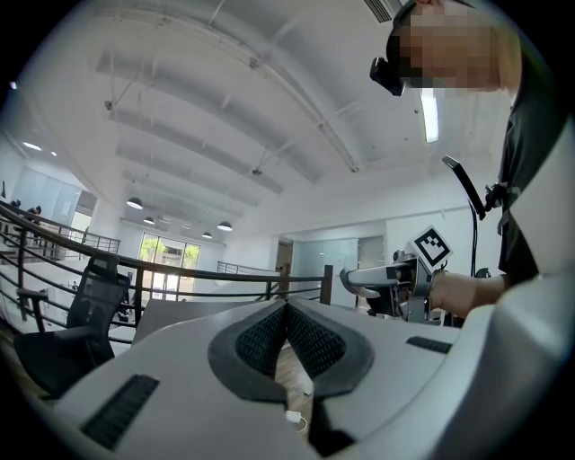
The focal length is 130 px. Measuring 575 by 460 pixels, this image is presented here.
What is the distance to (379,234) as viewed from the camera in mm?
4187

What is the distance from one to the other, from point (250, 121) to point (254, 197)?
323.6 cm

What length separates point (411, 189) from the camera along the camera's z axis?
2.133 metres

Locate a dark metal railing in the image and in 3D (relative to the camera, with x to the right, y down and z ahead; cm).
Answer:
(225, 277), at (-66.6, 48.4, 136.1)

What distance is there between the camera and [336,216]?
3216 mm

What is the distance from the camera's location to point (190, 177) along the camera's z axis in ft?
12.956

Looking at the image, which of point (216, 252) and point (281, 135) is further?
point (216, 252)

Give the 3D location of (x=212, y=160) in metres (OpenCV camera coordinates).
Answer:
(-2.010, -1.952, 3.178)

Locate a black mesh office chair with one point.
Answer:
(89, 292)

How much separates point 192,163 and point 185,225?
147.59 inches

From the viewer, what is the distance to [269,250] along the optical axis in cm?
497.5

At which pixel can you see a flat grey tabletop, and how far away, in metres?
(180, 314), 0.700 metres

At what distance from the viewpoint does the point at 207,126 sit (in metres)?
2.333

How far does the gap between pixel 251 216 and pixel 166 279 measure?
649.8cm

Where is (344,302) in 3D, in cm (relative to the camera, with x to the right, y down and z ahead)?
(208.4, 253.5, 441.5)

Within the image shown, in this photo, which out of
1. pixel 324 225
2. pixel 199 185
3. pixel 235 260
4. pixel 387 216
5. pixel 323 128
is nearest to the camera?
pixel 323 128

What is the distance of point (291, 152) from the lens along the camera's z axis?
116.77 inches

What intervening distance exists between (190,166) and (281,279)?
443.2 centimetres

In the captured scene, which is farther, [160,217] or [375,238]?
[160,217]

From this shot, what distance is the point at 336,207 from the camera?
128.15 inches
